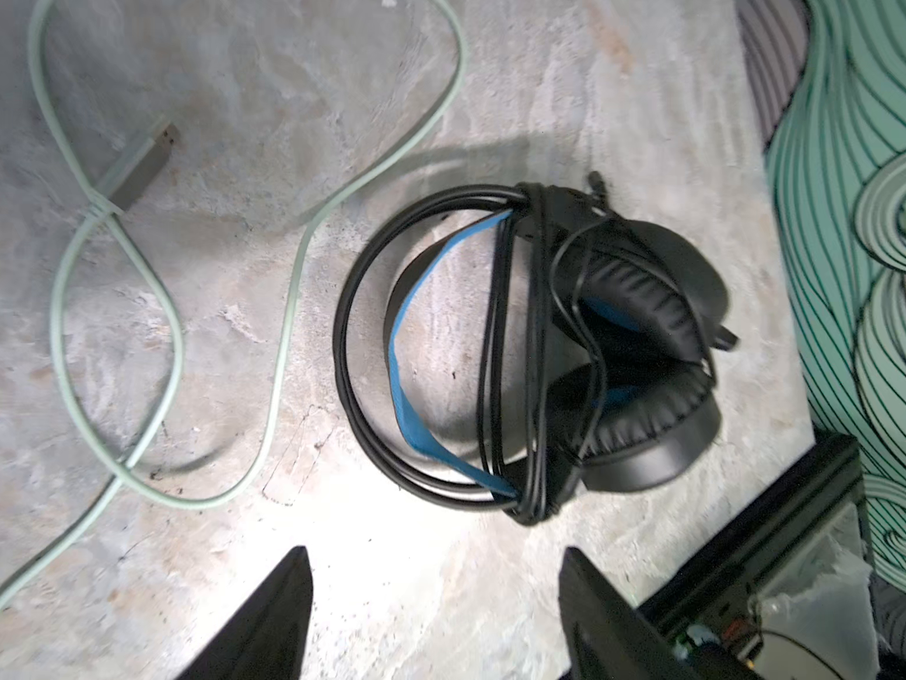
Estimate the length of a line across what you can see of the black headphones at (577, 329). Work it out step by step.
Actual span ≈ 21.1 cm
Opposite edges: (342, 403), (723, 284)
Span in pixels = sqrt((723 - 342)^2 + (403 - 284)^2) = 399 px
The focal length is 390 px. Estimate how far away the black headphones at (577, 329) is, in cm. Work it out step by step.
Distance from the camera = focal length * actual span / span in pixels = 390 * 21.1 / 399 = 20.6 cm
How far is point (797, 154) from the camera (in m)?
0.403
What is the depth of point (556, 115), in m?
0.277
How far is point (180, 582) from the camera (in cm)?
20.8
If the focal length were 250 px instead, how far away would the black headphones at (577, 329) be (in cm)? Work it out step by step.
Distance from the camera = focal length * actual span / span in pixels = 250 * 21.1 / 399 = 13.2 cm
